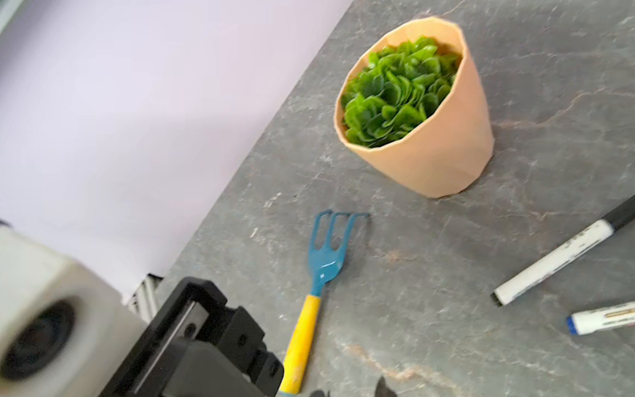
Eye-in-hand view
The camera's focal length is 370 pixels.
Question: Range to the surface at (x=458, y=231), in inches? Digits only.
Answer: 14.3

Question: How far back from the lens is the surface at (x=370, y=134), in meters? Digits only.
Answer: 0.337

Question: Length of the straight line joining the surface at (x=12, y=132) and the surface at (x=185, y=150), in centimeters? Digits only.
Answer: 23.8

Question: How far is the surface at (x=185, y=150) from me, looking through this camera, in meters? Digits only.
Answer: 0.708

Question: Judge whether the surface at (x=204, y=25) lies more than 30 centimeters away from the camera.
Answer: yep

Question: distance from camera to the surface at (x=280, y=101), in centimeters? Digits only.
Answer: 75.4

